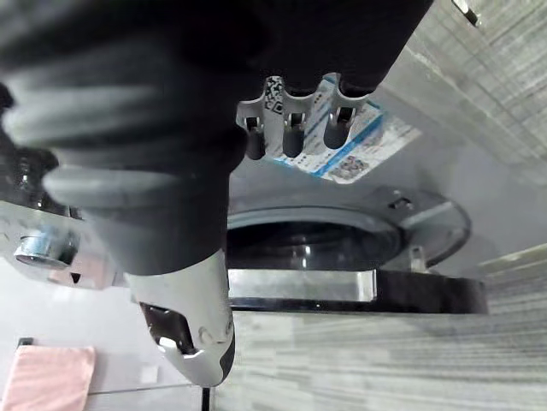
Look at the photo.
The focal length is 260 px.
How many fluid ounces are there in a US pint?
There are 16 fluid ounces in a US pint.
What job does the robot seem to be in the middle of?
Opening or closing a washing machine door
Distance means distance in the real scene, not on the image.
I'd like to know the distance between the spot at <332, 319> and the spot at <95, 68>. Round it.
93 cm.
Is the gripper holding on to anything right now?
No, nothing appears to be held
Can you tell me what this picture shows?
A black and silver robot gripper is close to a front-loading washing machine with its round door open, with a pink cloth off to one side and grey streaked surfaces around it.
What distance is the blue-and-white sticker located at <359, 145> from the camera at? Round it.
20 cm.
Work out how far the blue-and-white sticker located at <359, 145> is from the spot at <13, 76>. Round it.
20 cm.
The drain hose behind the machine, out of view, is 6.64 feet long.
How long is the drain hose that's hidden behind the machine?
The drain hose is 6.64 feet long.
